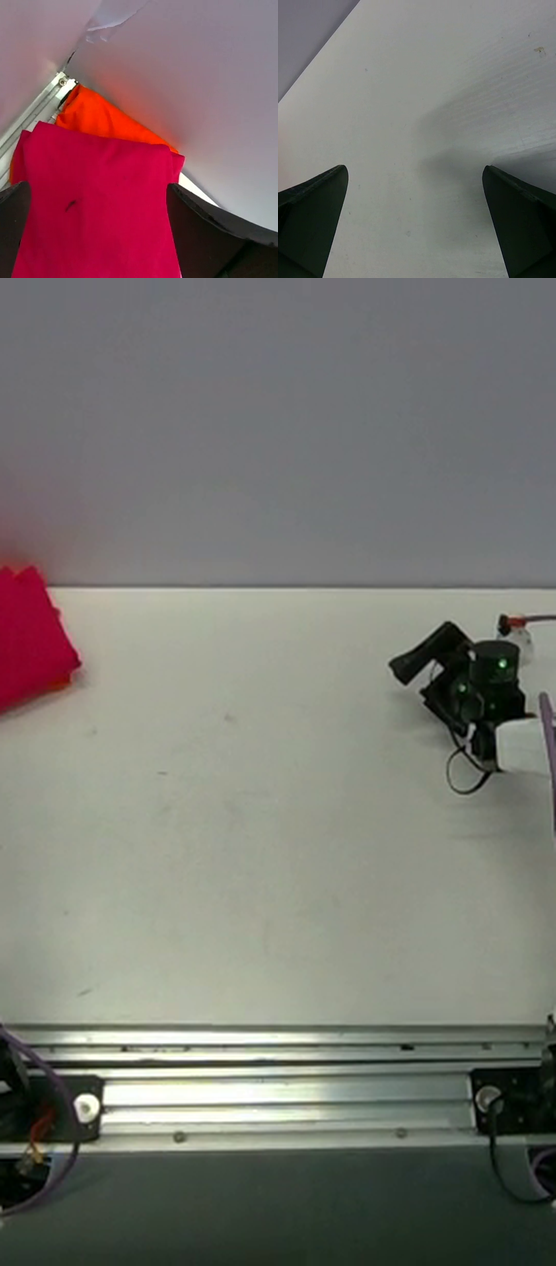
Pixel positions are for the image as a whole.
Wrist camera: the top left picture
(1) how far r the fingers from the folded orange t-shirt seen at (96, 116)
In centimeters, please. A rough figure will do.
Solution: 22 cm
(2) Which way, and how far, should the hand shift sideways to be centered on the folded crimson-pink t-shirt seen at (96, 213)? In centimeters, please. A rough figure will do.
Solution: Left: 1 cm
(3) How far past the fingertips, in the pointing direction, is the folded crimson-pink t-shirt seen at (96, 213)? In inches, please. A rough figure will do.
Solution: 3 in
